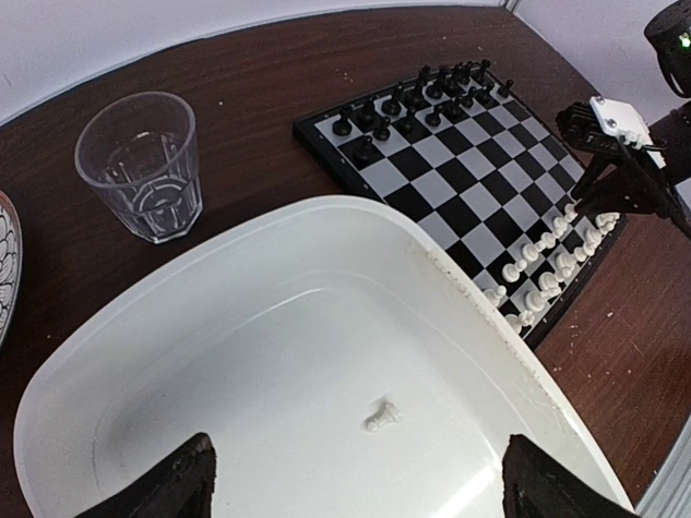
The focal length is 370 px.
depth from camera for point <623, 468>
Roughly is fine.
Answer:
Roughly 24 cm.
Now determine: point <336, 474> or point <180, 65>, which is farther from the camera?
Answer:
Probably point <180, 65>.
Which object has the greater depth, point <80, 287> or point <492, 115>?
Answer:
That would be point <492, 115>.
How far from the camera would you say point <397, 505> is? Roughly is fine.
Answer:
Approximately 21 cm.
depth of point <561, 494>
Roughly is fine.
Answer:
I'd estimate 6 cm.
